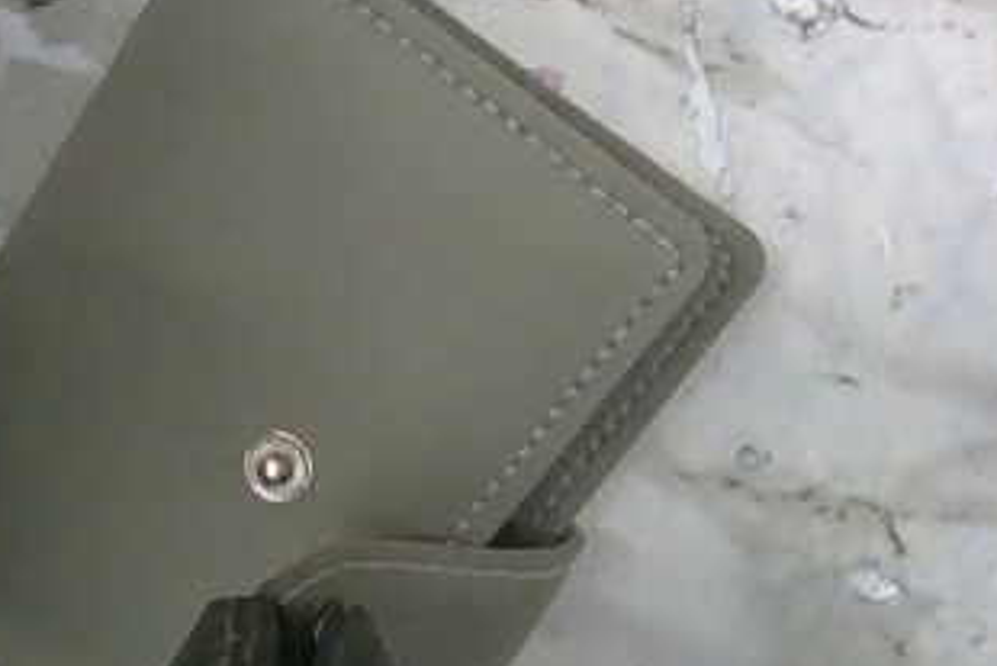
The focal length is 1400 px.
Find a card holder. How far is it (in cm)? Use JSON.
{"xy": [348, 307], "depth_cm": 16.7}
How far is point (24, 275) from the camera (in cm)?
18.8
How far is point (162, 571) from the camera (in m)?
0.181
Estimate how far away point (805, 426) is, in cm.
17.7
